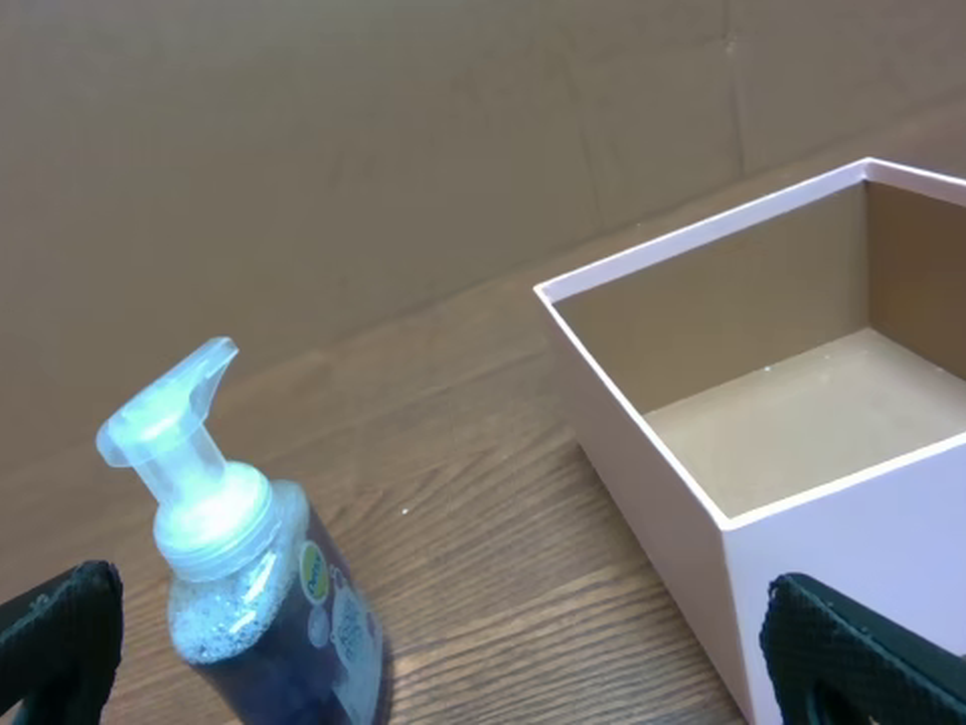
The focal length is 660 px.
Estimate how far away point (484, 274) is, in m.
0.619
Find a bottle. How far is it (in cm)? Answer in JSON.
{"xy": [274, 627], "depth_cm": 21.3}
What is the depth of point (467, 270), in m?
0.616
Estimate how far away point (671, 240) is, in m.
0.333
